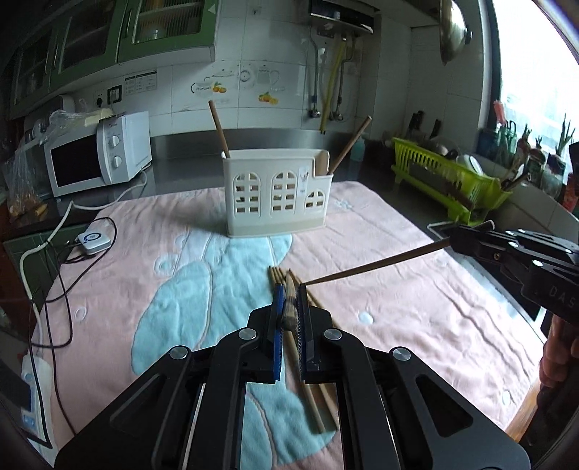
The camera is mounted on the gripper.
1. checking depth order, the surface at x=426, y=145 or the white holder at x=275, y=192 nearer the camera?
The white holder at x=275, y=192.
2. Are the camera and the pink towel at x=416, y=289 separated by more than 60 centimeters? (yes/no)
No.
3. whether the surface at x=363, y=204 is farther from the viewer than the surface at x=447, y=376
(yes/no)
Yes.
